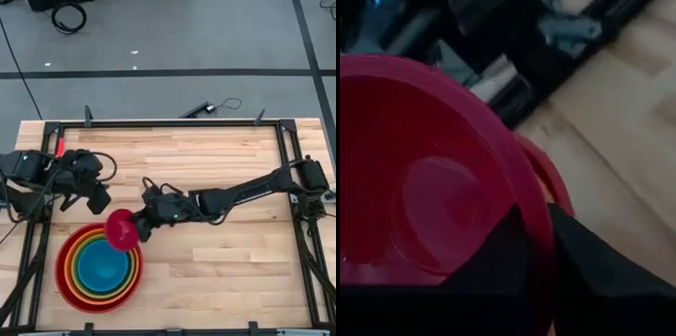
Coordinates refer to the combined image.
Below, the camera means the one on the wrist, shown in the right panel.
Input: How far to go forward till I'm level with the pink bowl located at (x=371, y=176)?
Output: 1.3 in
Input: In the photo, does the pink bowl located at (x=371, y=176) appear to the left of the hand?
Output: Yes
